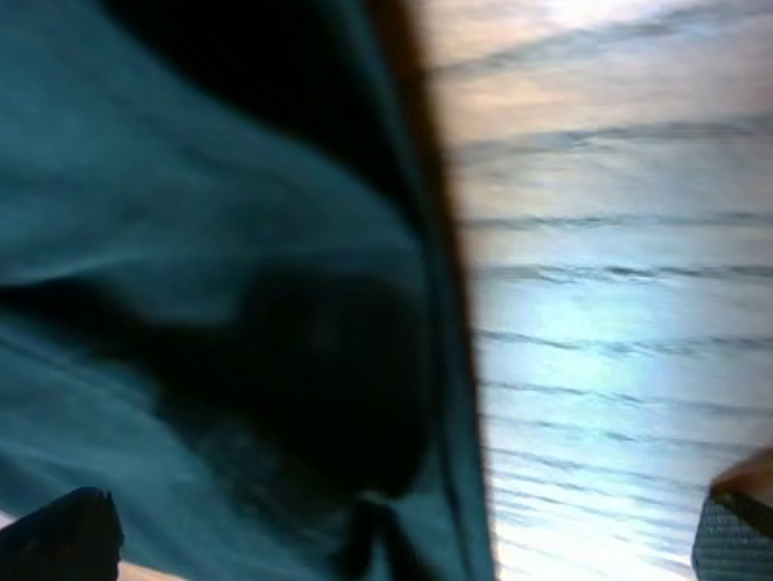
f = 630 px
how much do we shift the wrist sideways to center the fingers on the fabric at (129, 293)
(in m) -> 0.056 meters to the left, approximately.
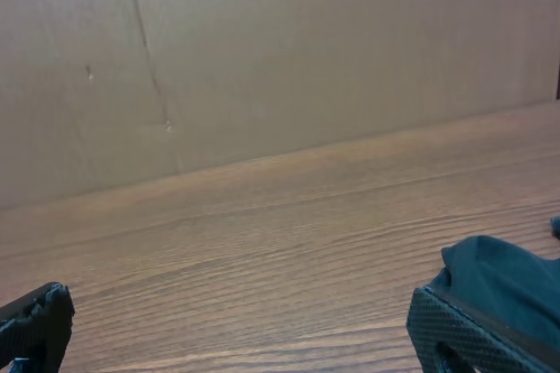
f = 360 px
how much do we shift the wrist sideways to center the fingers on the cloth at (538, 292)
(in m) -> 0.213 meters to the right, approximately.
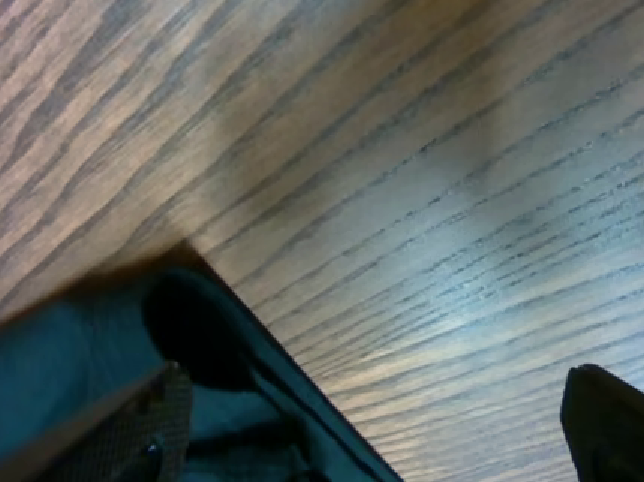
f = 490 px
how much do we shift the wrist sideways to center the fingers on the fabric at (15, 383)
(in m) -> 0.118 meters to the left, approximately.
